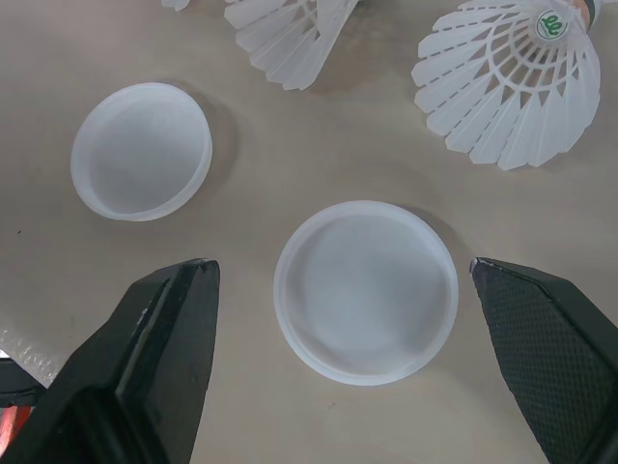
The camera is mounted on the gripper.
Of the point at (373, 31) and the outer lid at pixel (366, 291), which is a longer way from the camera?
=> the point at (373, 31)
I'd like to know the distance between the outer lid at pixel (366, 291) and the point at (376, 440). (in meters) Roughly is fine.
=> about 0.05 metres
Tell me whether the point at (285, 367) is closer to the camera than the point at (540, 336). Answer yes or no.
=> no
